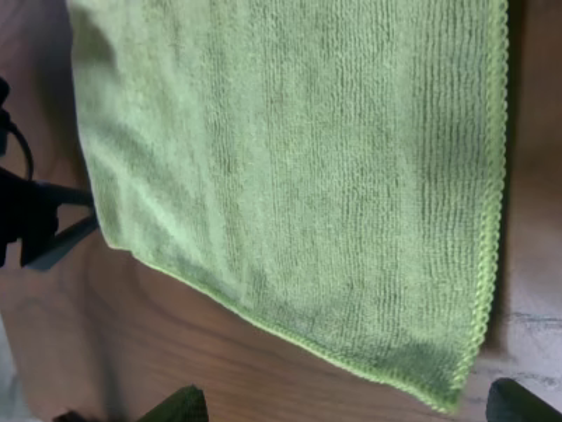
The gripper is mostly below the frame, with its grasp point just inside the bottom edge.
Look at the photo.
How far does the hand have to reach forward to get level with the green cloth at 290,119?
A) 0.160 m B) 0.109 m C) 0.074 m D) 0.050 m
B

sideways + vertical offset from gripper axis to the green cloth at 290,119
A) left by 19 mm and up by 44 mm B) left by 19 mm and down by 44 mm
A

